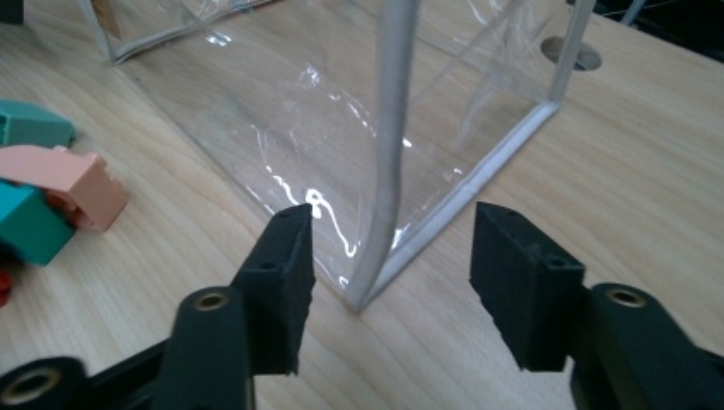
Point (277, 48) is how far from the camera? 27.7 cm.
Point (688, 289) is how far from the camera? 17.8 cm.
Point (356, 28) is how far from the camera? 30.1 cm.
